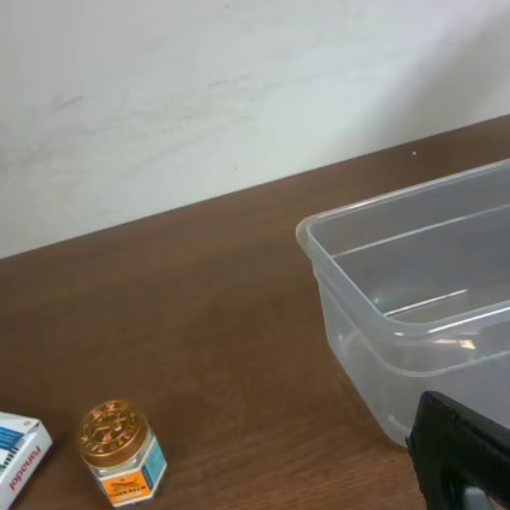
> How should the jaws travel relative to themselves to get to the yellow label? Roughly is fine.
4 cm left, 16 cm down and 11 cm forward.
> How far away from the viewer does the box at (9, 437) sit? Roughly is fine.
Approx. 30 cm.
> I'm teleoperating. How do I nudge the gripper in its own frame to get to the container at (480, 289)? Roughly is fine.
22 cm right, 11 cm down and 24 cm forward.
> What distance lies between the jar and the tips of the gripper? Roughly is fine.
Approx. 18 cm.
